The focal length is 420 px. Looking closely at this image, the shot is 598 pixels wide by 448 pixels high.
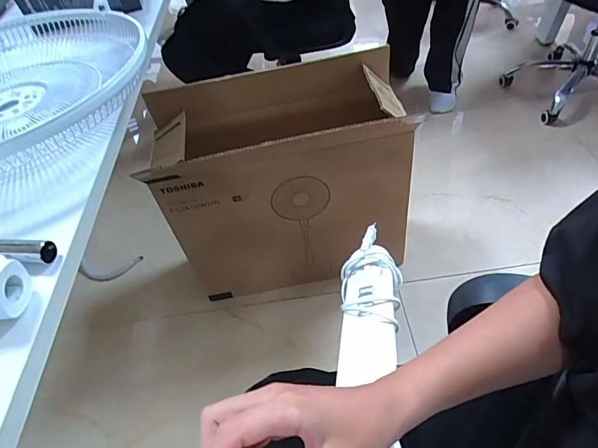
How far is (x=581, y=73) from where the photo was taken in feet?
4.613

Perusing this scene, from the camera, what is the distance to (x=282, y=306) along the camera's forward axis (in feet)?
3.962

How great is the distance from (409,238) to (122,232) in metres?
0.881

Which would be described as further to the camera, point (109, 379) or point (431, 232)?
point (431, 232)

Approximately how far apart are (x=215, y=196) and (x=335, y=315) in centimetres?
49.5

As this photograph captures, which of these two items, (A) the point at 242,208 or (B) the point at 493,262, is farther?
(B) the point at 493,262

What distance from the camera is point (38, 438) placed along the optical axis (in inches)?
39.10

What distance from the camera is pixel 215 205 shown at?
3.136 ft

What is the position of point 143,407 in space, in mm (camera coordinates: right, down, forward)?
(-394, 465, 1054)

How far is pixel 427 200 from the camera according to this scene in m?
1.377

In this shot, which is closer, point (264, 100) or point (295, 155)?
point (295, 155)

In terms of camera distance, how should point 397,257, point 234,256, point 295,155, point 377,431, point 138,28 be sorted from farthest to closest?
point 397,257
point 234,256
point 295,155
point 138,28
point 377,431

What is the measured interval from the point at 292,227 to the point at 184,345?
1.484 ft

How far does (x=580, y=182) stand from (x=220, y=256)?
1153mm

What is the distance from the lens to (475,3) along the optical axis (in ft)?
4.530

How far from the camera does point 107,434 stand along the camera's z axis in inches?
39.94

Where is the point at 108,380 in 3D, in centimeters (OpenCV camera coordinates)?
(-50.3, 41.4, 110.0)

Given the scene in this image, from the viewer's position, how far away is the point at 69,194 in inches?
19.53

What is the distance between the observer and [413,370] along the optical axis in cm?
32.2

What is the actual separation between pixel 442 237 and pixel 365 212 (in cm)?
36.3

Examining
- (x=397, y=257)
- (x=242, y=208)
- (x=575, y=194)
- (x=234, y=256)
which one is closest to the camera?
(x=242, y=208)

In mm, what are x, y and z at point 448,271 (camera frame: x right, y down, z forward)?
(435, 136, 1206)

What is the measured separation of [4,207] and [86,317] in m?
0.841
